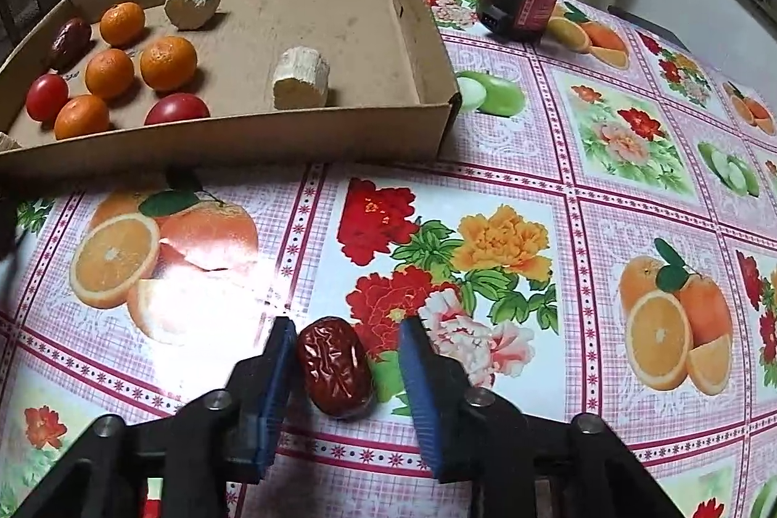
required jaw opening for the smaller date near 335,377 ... 2.0 cm
